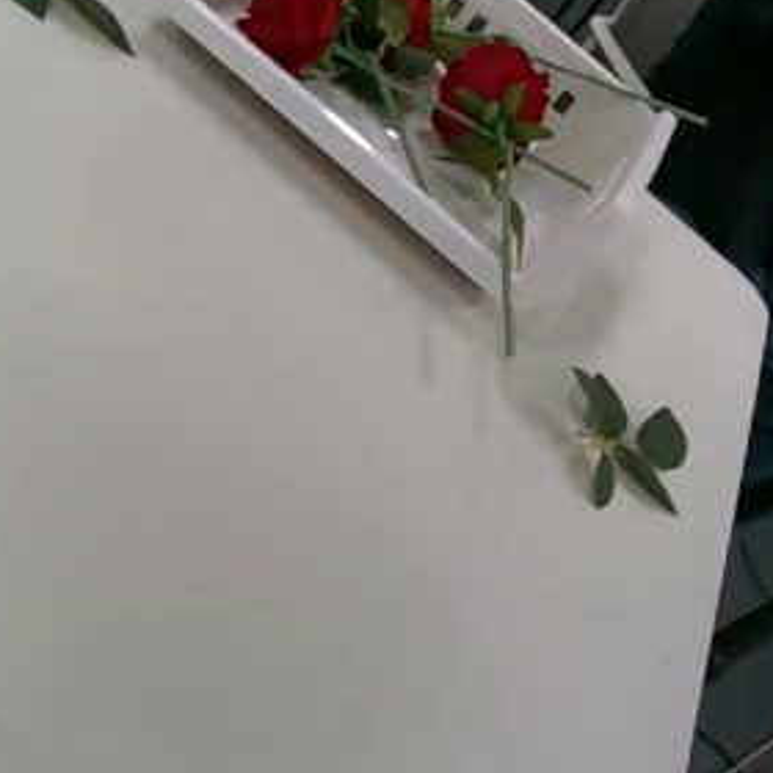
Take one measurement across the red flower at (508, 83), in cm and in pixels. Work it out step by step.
Actual span ~ 8.1 cm
Endpoints: (441, 94), (545, 77)
Span in the image = sqrt((545 - 441)**2 + (94 - 77)**2) = 105 px
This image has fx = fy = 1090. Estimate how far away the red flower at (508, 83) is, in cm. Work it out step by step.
Distance from the camera = focal length * actual span / span in the image = 1090 * 8.1 / 105 = 84.1 cm
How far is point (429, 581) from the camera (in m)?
0.545
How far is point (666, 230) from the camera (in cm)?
106.3
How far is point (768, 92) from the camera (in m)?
1.333
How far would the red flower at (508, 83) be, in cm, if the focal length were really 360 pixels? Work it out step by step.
Distance from the camera = focal length * actual span / span in the image = 360 * 8.1 / 105 = 27.8 cm
